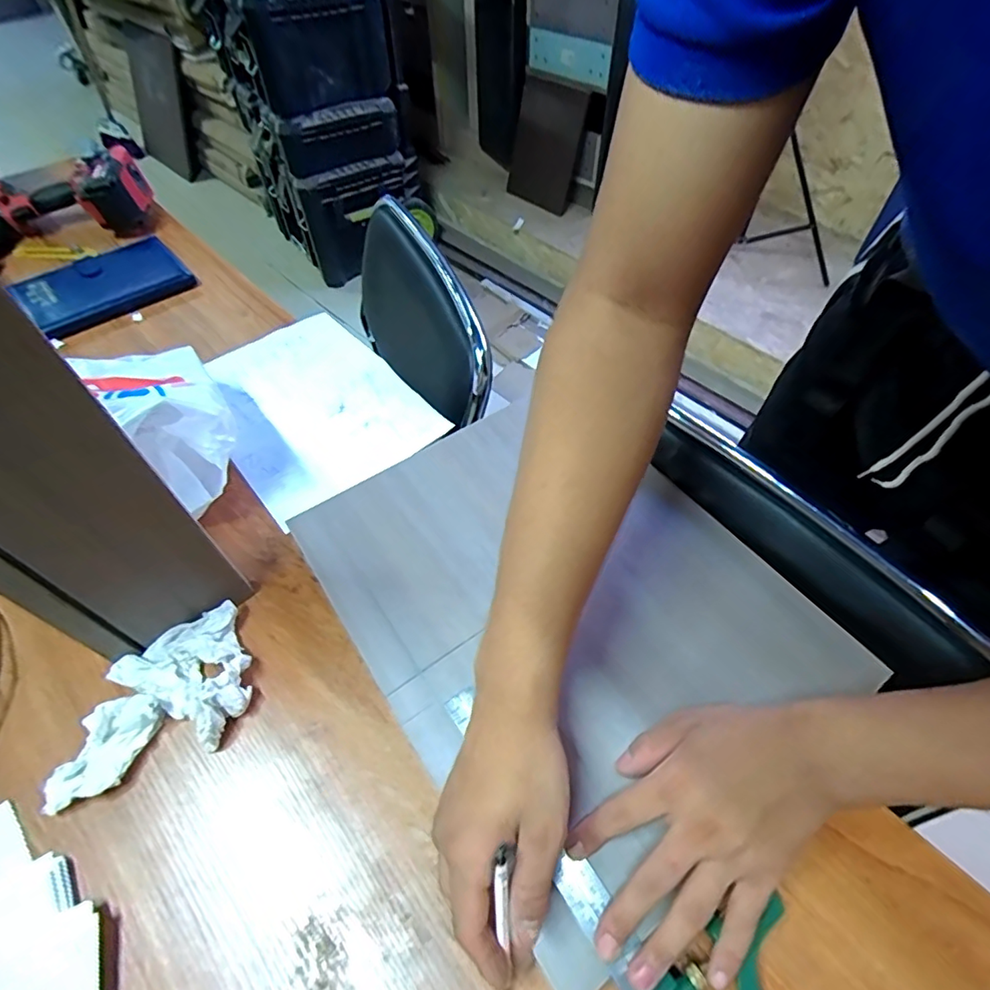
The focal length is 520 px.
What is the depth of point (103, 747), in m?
0.371
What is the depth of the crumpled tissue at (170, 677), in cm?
41.5
